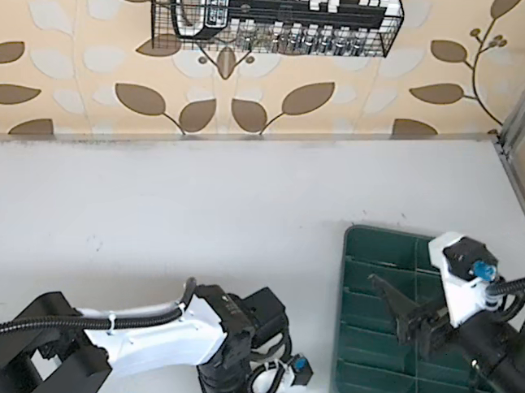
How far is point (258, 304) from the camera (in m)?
0.739
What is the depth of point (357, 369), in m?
0.840
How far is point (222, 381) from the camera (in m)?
0.739
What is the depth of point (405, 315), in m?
0.614
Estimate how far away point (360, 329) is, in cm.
88.7
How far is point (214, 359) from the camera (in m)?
0.652
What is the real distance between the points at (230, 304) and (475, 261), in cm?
25.8
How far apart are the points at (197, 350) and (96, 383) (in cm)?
16.2
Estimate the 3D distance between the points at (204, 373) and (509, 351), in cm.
34.8
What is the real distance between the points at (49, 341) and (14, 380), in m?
0.043
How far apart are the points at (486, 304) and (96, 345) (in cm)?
36.9
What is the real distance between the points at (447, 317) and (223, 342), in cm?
22.7
